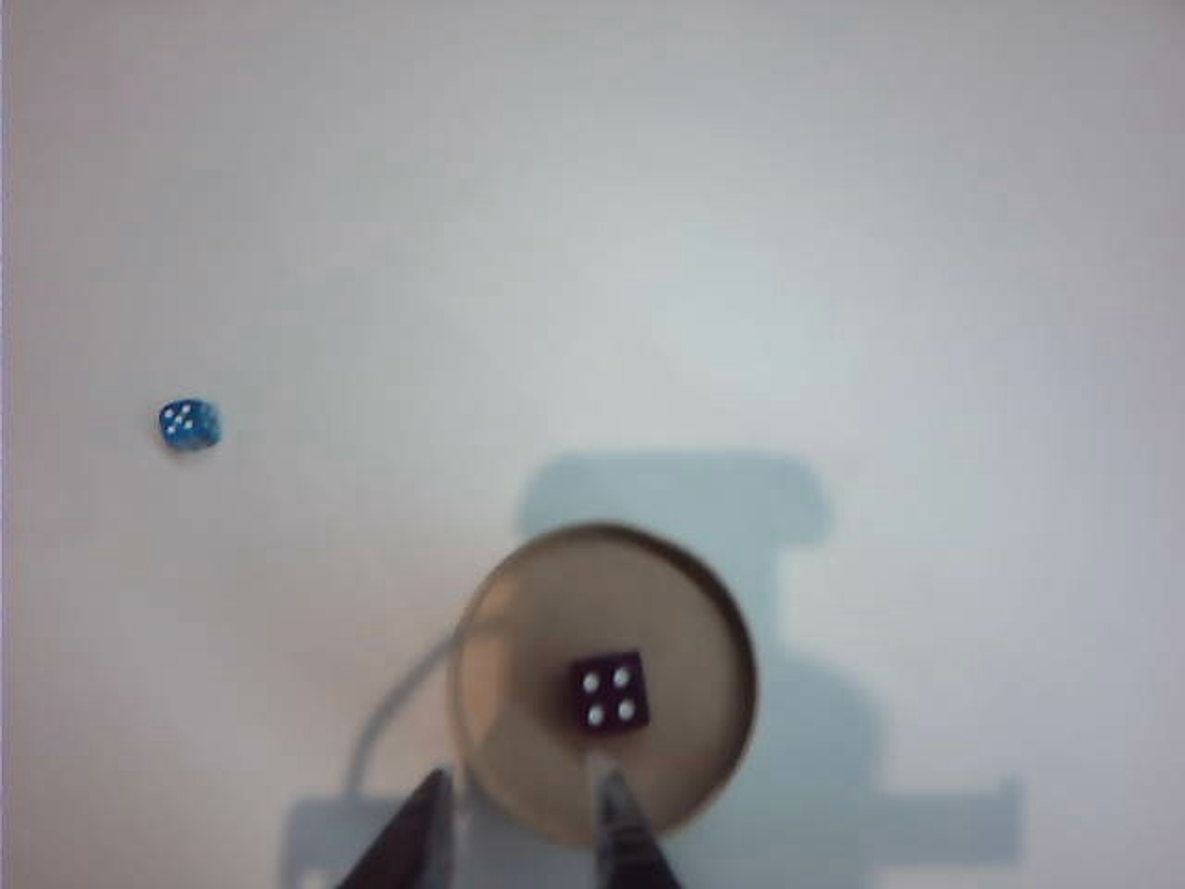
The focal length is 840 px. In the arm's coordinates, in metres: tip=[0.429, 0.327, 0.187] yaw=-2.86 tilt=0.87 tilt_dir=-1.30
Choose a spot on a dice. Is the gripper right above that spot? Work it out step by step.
Dice: at (610, 691)
Spot straight below the gripper: (548, 754)
Error right in the image ≈ 0.010 m
Error up in the image ≈ 0.011 m
Image right, in the arm's axes = (cos(yaw), sin(yaw)) = (cos(-2.86), sin(-2.86)) = (-0.961, -0.278)
Image up, in the arm's axes = (-sin(yaw), cos(yaw)) = (0.278, -0.961)
Move = error right · image right + error up · image up = 0.010 · (-0.961, -0.278) + 0.011 · (0.278, -0.961) = (-0.007, -0.013) m
New position = tip + move = (0.429, 0.327) + (-0.007, -0.013) = (0.422, 0.314) m
Length of the move = √((-0.007)² + (-0.013)²) = 0.015 m
Lined up (within 0.02 m)? 0.015 < 0.02, so yes
